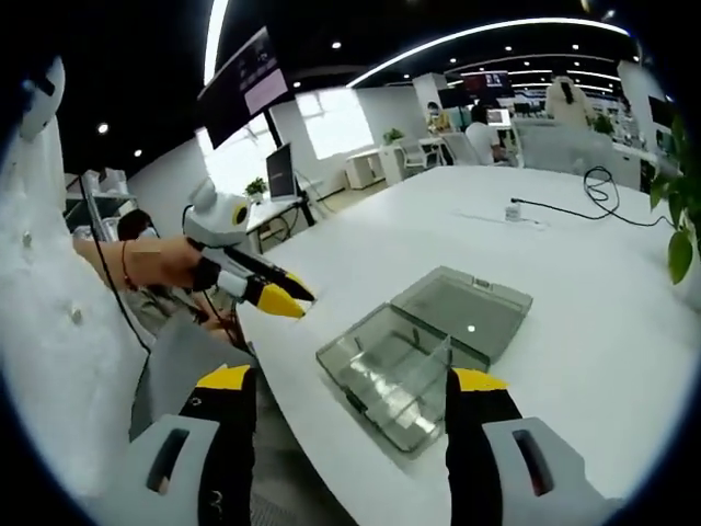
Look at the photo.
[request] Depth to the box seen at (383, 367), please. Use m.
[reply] 0.269 metres
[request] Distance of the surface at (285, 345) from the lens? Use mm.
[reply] 367 millimetres
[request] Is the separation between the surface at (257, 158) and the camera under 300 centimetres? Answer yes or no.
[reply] no
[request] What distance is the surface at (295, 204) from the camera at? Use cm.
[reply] 89.4 centimetres
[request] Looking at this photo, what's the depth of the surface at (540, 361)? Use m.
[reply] 0.184 metres
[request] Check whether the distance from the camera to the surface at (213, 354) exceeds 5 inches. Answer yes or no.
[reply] yes
